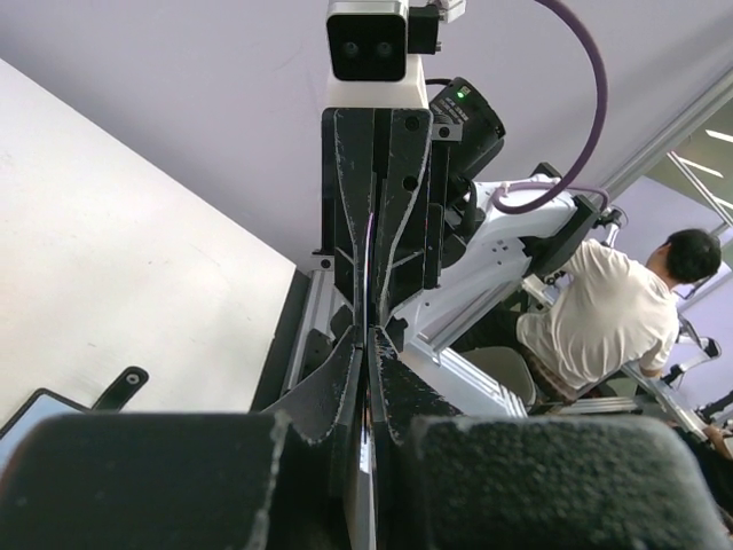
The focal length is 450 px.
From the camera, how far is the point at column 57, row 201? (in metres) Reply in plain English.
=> From the viewpoint of this photo, the point at column 57, row 201 is 0.517 m away.
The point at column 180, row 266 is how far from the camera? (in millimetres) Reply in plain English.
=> The camera sees the point at column 180, row 266 at a depth of 583 mm.
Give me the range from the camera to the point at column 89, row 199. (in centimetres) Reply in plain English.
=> The distance between the lens and the point at column 89, row 199 is 55.6 cm.
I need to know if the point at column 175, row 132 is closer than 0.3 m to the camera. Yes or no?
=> no
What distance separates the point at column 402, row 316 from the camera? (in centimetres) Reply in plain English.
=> The distance between the lens and the point at column 402, row 316 is 52.5 cm.
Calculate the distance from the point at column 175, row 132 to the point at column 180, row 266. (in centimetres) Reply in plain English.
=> The actual distance between the point at column 175, row 132 and the point at column 180, row 266 is close to 28.0 cm.
